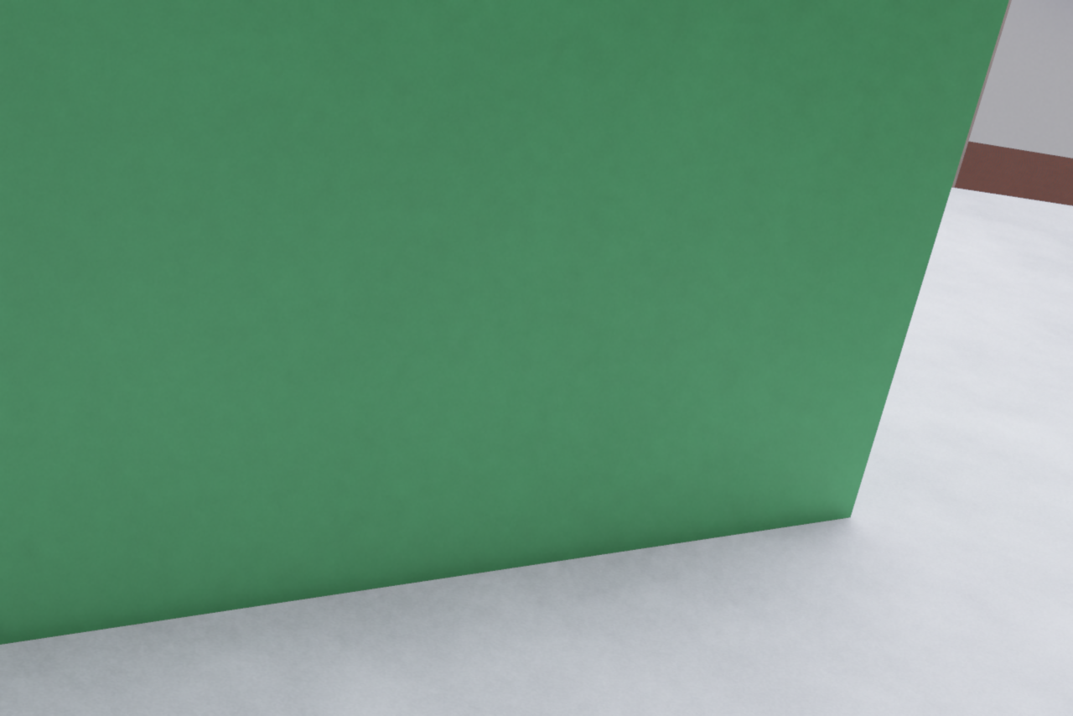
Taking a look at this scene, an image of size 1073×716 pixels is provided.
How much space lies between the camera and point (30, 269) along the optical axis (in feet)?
1.144

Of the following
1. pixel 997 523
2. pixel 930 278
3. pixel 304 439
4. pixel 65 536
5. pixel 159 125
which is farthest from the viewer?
pixel 930 278

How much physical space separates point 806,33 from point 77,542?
221 millimetres

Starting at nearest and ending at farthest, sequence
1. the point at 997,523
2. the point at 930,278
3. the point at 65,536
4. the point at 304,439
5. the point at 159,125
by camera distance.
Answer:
the point at 159,125, the point at 65,536, the point at 304,439, the point at 997,523, the point at 930,278

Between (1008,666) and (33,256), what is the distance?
281 millimetres

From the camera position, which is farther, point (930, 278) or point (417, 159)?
point (930, 278)

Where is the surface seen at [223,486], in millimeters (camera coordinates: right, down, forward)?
(-71, 29, 399)

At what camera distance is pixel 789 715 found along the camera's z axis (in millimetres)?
425

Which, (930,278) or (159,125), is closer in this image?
(159,125)

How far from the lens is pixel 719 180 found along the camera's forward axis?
454 mm

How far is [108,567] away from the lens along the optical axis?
0.389 metres

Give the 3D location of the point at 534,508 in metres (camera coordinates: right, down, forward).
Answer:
(-0.001, 0.040, 0.462)

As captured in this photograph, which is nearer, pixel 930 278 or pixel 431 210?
pixel 431 210

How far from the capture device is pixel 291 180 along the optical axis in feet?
1.235

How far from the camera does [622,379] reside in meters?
0.462

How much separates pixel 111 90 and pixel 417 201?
3.18 inches

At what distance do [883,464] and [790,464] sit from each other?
0.090 metres

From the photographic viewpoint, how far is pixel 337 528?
42.4 centimetres

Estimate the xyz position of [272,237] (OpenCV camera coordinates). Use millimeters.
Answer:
(-57, -26, 380)

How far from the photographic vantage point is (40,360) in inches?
14.11

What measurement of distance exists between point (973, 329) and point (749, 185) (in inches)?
13.79

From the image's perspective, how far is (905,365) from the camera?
70.9 cm

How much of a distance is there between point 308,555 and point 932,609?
0.610ft
